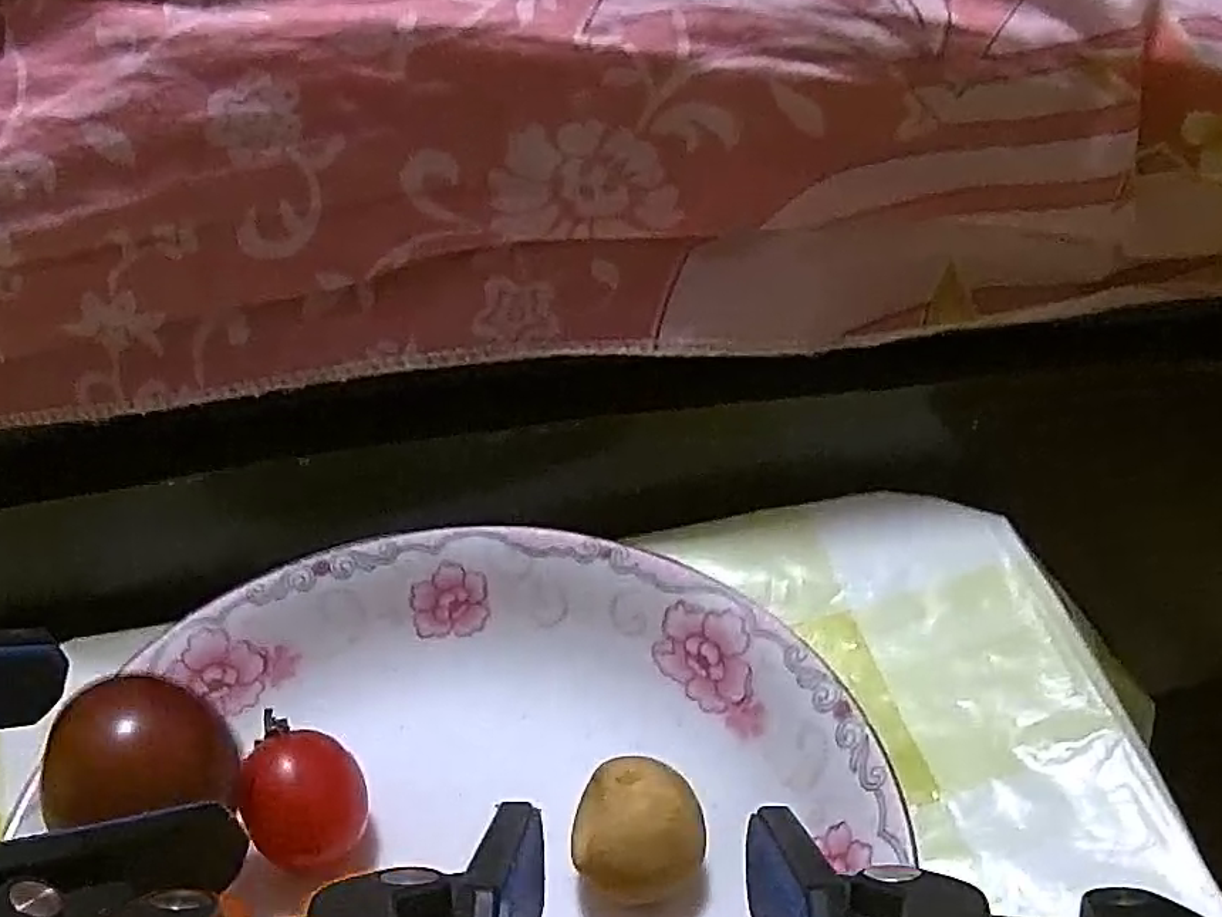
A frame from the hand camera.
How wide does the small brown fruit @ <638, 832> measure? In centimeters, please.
2.5 centimeters
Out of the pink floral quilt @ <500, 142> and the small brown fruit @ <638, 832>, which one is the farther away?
The pink floral quilt
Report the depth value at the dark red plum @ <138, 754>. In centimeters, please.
18.1 centimeters
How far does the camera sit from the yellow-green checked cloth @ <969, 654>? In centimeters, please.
23.9 centimeters
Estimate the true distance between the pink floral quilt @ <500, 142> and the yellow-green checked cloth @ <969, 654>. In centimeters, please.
16.0 centimeters
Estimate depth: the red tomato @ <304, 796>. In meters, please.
0.199 meters
